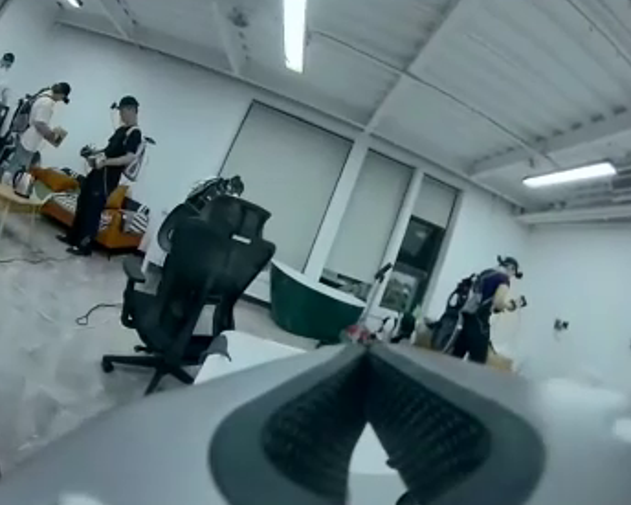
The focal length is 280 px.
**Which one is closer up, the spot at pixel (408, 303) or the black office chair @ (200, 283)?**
It looks like the black office chair @ (200, 283) is nearer.

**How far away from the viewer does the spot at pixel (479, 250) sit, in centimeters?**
Estimated at 377.2 cm.

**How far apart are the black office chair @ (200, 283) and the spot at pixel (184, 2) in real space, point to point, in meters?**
They're about 2.970 m apart.

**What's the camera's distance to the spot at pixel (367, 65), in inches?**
About 89.9 in from the camera.

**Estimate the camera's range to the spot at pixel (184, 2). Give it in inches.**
That's 83.0 in.

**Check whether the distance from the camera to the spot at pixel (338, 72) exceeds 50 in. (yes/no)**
yes

